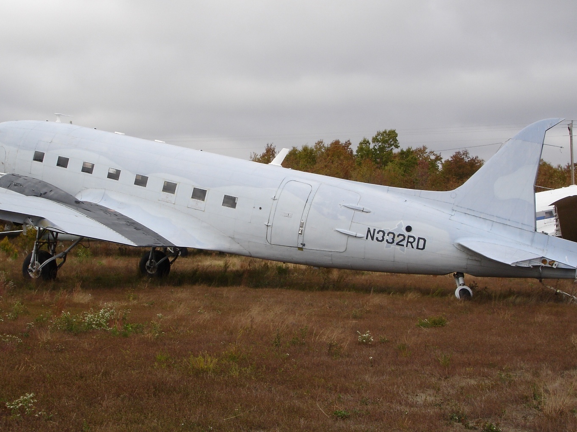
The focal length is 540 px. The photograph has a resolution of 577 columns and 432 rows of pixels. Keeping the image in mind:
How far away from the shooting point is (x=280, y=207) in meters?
15.6

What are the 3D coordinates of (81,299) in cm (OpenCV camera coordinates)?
(-496, 200, 1285)

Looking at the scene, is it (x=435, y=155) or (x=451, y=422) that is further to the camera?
(x=435, y=155)

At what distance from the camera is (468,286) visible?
58.6 ft

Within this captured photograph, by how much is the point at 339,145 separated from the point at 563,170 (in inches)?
1150

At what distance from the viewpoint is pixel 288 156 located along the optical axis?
236 ft

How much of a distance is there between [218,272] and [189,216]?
165 inches

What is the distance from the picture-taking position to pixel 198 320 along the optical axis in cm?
1112

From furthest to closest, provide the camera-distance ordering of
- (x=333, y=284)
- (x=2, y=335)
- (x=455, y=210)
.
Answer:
(x=333, y=284) > (x=455, y=210) > (x=2, y=335)

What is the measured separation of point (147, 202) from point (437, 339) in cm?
1032

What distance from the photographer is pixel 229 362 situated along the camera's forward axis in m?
7.91

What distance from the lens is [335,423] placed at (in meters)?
5.87

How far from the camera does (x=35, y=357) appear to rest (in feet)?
25.3

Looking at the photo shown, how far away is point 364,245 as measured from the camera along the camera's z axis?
1475 cm

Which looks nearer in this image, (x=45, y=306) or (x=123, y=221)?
(x=45, y=306)

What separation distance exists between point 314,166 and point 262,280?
159 feet

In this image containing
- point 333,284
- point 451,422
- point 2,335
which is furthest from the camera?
point 333,284

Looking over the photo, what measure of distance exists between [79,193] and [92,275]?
2.80 meters

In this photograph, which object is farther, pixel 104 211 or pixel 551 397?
pixel 104 211

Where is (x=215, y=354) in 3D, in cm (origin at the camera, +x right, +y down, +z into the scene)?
(-113, 214, 841)

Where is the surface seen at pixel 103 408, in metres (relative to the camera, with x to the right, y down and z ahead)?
(-2.03, 2.10, 5.90)

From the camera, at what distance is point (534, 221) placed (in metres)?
13.9

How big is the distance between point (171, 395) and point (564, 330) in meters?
8.38
